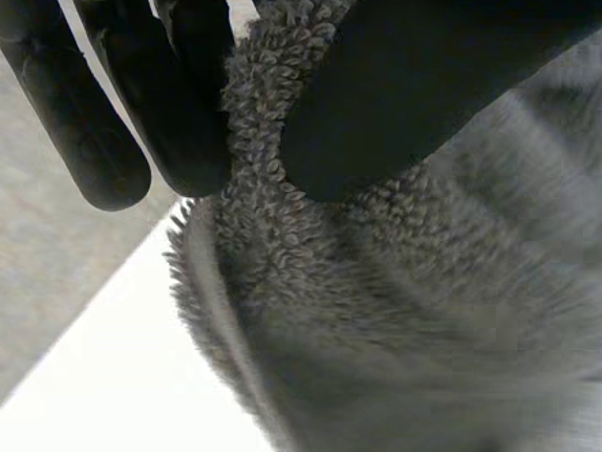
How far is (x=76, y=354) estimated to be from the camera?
58.5 cm

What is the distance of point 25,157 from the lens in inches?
24.59

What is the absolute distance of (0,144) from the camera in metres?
0.610

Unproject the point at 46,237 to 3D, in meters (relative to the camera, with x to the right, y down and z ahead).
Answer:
(-0.317, 0.015, 0.644)

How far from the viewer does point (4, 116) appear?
2.001ft

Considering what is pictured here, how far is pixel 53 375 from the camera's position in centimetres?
58.6

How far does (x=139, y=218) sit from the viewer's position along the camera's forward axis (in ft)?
2.316

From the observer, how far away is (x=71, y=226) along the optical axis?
25.95 inches

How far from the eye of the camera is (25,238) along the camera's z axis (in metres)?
0.630

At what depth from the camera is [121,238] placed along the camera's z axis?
694mm

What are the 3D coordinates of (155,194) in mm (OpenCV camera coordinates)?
(-199, -44, 717)

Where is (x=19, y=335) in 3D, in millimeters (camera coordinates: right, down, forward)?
(-345, 135, 634)
